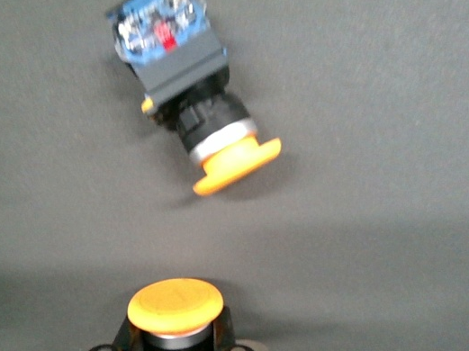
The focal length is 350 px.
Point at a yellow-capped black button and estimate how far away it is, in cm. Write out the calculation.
Pixel: (175, 307)
Endpoints: (128, 307), (223, 307)
Size in the image = 223 − 128 = 95 px
Physical size ≈ 4.0 cm
Depth = focal length × physical size ÷ size in the image = 350 × 4.0 ÷ 95 = 14.7 cm
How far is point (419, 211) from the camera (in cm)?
15.7
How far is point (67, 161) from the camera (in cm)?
16.2
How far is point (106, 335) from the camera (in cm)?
16.9
